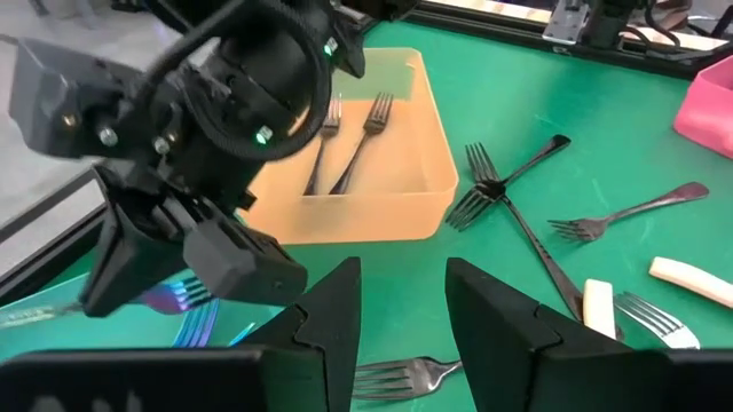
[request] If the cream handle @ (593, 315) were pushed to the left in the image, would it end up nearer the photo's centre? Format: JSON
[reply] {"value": "yes"}
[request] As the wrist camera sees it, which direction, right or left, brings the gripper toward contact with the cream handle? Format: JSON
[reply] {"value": "right"}
